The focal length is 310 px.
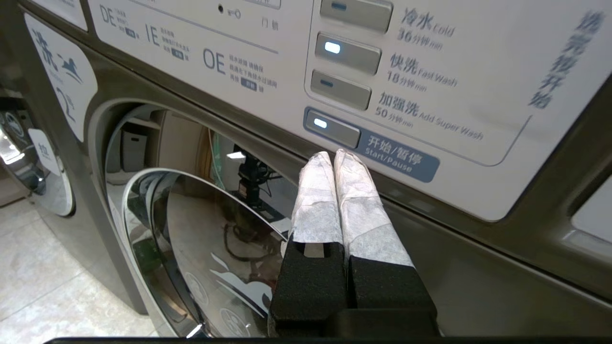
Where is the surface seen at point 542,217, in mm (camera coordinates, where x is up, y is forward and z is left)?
(-16, 109, -84)

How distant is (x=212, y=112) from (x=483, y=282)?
165mm

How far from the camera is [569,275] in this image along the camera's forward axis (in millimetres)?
113

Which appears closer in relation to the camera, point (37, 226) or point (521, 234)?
point (521, 234)

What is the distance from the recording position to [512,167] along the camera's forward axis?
0.106 m

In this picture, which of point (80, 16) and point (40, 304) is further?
point (40, 304)

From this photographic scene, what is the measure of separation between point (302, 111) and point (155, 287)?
0.507 metres

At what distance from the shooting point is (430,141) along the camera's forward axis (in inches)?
4.75

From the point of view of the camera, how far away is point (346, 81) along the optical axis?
13.1 cm

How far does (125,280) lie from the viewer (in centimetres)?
80.1

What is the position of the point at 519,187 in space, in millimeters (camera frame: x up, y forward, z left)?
(-5, 108, -75)

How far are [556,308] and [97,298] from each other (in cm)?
117.1

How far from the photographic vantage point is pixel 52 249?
3.506ft

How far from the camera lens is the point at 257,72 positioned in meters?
0.149

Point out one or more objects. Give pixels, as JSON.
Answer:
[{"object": "control panel", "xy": [430, 72]}]

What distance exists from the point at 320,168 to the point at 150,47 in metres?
0.138

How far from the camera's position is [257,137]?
0.170 m

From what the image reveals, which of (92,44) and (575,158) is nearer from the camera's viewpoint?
(575,158)
